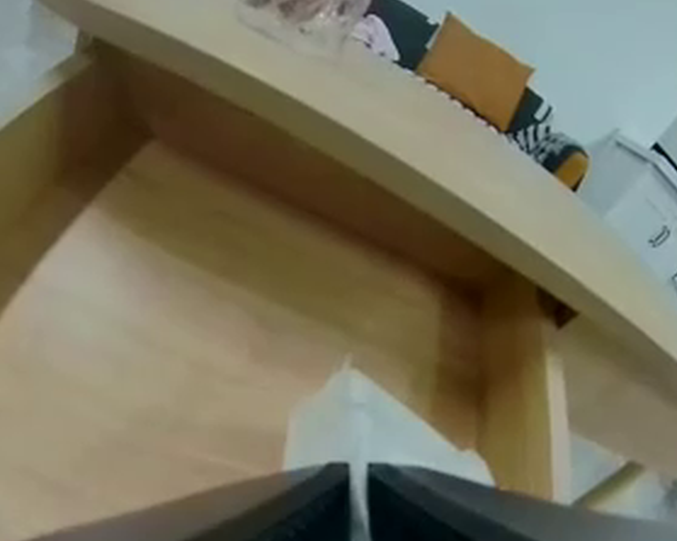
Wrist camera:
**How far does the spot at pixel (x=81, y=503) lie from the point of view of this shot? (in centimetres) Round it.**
approx. 12 cm

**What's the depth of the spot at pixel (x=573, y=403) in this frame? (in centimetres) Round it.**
approx. 26 cm

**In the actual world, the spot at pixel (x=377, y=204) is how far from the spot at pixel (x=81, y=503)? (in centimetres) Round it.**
approx. 24 cm

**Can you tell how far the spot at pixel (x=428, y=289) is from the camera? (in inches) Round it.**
approx. 11 in

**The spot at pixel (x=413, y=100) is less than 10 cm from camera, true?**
no

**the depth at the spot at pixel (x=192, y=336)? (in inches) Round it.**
approx. 7 in

